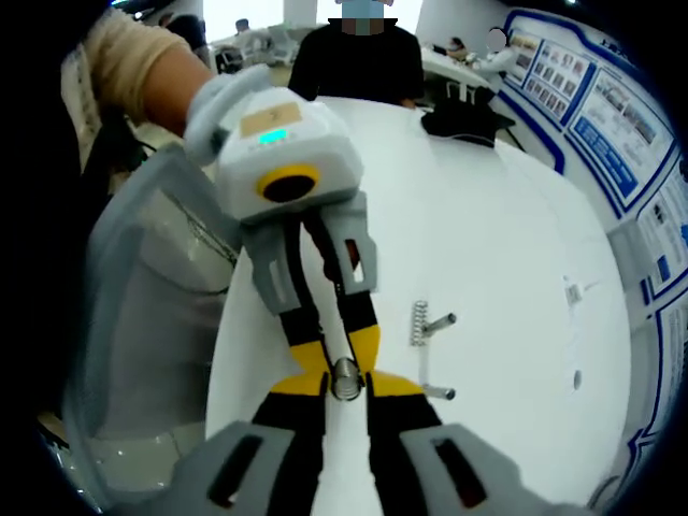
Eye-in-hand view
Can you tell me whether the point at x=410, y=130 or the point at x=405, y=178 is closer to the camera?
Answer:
point at x=405, y=178
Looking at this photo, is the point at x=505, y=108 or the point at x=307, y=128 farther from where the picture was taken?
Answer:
point at x=505, y=108
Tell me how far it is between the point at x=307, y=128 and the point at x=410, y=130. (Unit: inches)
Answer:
19.2
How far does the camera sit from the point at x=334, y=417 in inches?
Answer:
7.7
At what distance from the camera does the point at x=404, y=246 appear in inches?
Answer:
11.6
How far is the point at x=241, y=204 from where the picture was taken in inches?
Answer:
3.8
